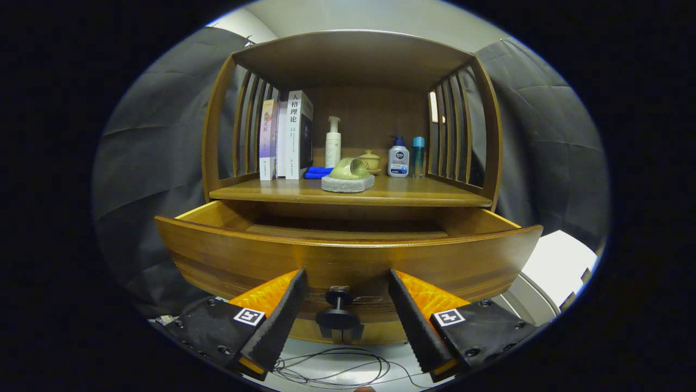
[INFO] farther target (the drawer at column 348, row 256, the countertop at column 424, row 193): countertop
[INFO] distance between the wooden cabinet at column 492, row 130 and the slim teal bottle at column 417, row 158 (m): 0.272
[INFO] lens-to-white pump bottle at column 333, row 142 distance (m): 0.458
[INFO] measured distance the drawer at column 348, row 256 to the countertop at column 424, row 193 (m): 0.221
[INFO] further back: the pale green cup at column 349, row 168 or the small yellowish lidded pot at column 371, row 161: small yellowish lidded pot
